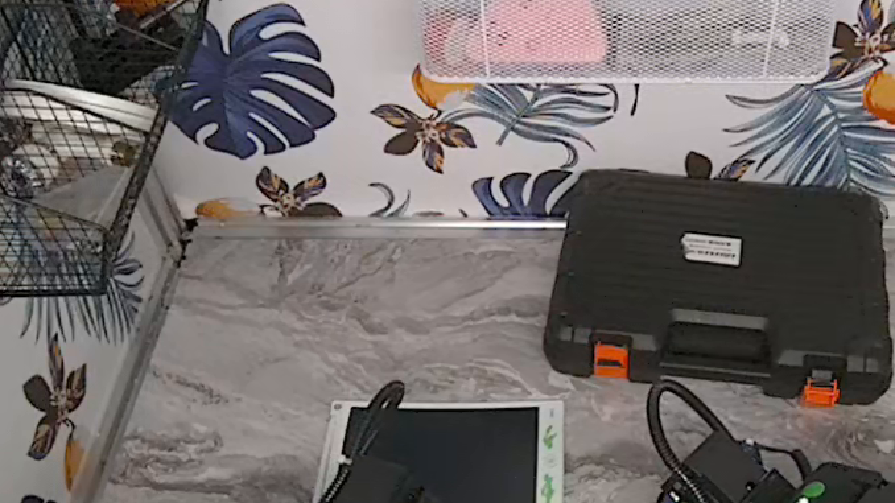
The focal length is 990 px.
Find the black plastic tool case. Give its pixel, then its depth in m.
(691, 277), 1.109 m
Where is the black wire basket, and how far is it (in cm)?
(20, 151), 84.9 cm
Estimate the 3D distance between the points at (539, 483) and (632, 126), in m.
0.44
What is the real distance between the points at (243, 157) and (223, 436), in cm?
36.9
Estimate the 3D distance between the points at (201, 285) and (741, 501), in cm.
78.3
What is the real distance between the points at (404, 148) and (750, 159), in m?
0.42
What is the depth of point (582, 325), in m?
1.05
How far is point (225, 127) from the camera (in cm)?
117.4
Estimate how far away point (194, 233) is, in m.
1.27
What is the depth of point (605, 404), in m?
1.07
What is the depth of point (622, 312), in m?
1.06
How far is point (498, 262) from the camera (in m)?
1.21
